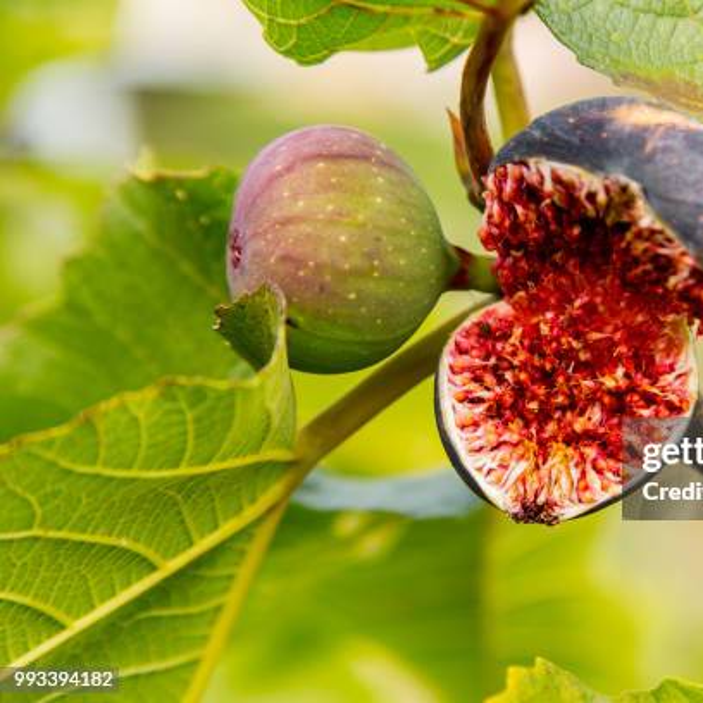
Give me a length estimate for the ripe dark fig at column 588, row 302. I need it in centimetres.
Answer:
Approximately 7.3 cm.
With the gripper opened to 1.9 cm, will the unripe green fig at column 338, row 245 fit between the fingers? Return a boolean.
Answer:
False
